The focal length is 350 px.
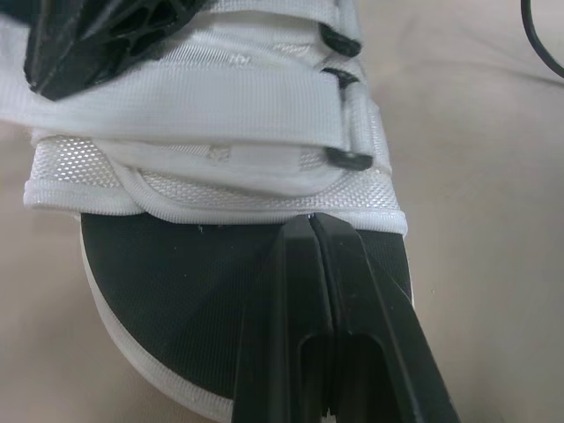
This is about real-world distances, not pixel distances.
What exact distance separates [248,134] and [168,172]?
0.024 metres

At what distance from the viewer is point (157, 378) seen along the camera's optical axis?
0.087m

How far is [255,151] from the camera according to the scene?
0.316ft

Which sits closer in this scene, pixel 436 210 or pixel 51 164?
pixel 51 164

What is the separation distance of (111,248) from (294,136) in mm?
59

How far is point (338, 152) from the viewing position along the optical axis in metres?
0.101

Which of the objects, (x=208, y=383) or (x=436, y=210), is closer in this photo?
(x=208, y=383)

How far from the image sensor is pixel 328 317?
0.190ft

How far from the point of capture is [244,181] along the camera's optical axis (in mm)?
96

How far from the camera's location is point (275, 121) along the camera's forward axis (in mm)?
95

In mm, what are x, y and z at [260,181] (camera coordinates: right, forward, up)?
(-6, 96, 9)

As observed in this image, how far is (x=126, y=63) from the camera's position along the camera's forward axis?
0.093m

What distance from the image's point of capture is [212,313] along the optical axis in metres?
0.088

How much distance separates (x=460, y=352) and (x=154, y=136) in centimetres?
10.5

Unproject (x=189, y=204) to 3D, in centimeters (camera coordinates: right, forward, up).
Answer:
(-2.6, 9.7, 0.2)

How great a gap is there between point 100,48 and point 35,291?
0.075 metres

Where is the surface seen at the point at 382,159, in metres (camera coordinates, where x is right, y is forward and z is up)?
(0.031, 0.109, 0.017)

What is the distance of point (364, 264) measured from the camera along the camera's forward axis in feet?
0.219

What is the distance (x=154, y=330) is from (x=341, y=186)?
64 millimetres

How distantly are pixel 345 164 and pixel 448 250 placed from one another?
0.163 feet
